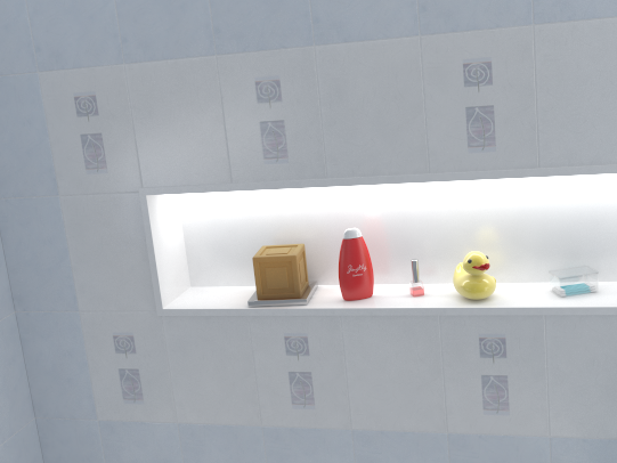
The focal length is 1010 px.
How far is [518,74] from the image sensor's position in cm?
232

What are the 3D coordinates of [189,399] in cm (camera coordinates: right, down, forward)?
(-33, 47, 278)

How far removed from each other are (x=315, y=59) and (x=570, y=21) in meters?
0.59

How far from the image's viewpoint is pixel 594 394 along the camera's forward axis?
2.46 m

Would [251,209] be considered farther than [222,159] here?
Yes

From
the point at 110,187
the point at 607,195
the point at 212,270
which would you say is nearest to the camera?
the point at 607,195

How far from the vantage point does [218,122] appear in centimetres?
255

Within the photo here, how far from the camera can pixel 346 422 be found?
2666mm

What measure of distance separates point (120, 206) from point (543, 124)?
1.11 m

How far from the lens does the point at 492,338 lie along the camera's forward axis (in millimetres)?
2493

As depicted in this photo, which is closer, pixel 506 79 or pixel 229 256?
pixel 506 79

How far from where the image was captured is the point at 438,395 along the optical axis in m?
2.57

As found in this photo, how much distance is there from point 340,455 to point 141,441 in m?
0.59

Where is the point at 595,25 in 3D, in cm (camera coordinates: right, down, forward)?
(62, -45, 225)

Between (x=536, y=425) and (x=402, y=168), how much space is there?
28.5 inches

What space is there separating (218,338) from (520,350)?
0.79 m

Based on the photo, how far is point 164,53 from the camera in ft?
8.34

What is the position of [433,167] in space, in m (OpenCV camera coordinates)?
(0.30, -0.15, 2.43)

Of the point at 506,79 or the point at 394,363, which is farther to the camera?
the point at 394,363

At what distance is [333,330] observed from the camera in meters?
2.61

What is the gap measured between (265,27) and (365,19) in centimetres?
25

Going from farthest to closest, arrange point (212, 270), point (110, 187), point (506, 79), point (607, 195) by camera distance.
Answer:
1. point (212, 270)
2. point (110, 187)
3. point (607, 195)
4. point (506, 79)

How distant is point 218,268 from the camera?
287cm
